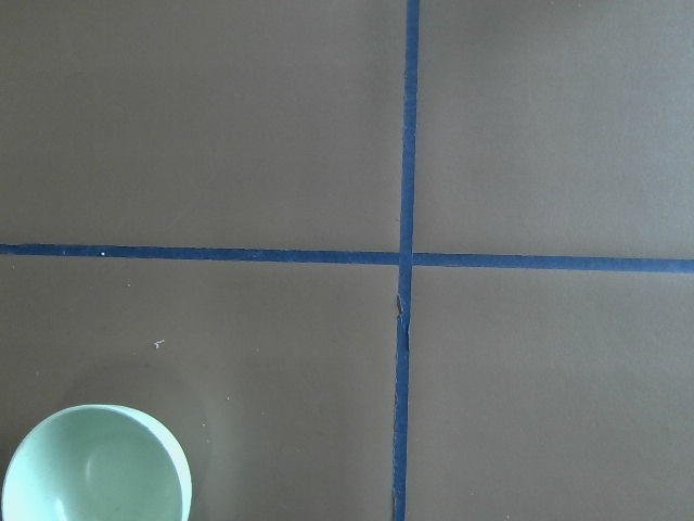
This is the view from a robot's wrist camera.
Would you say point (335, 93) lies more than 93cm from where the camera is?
Nope
